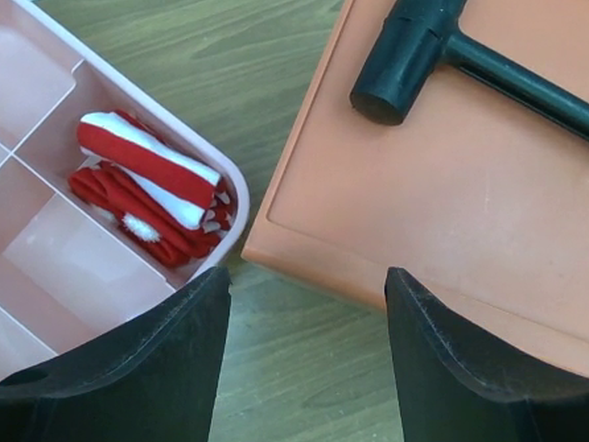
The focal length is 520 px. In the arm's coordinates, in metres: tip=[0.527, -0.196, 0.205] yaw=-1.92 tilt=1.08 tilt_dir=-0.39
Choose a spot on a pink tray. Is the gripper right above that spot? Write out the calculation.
Pink tray: at (20, 275)
Where the gripper would land: (301, 287)
Gap right in the picture ≈ -0.164 m
Gap up in the picture ≈ 0.015 m
Picture right, in the arm's axes = (cos(yaw), sin(yaw)) = (cos(-1.92), sin(-1.92)) = (-0.342, -0.940)
Picture up, in the arm's axes = (-sin(yaw), cos(yaw)) = (0.940, -0.342)
Move = gap right × picture right + gap up × picture up = -0.164 × (-0.342, -0.940) + 0.015 × (0.940, -0.342) = (0.070, 0.149) m
New position = tip + move = (0.527, -0.196) + (0.070, 0.149) = (0.597, -0.047) m
Distance to move = √(0.070² + 0.149²) = 0.165 m
Lined up (within 0.02 m)? 0.165 ≥ 0.02, so no
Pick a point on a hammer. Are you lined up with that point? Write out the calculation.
Hammer: at (421, 37)
Where the gripper would land: (301, 287)
Gap right in the picture ≈ 0.040 m
Gap up in the picture ≈ 0.084 m
Picture right, in the arm's axes = (cos(yaw), sin(yaw)) = (cos(-1.92), sin(-1.92)) = (-0.342, -0.940)
Picture up, in the arm's axes = (-sin(yaw), cos(yaw)) = (0.940, -0.342)
Move = gap right × picture right + gap up × picture up = 0.040 × (-0.342, -0.940) + 0.084 × (0.940, -0.342) = (0.065, -0.066) m
New position = tip + move = (0.527, -0.196) + (0.065, -0.066) = (0.592, -0.262) m
Distance to move = √(0.065² + (-0.066)²) = 0.093 m
Lined up (within 0.02 m)? 0.093 ≥ 0.02, so no
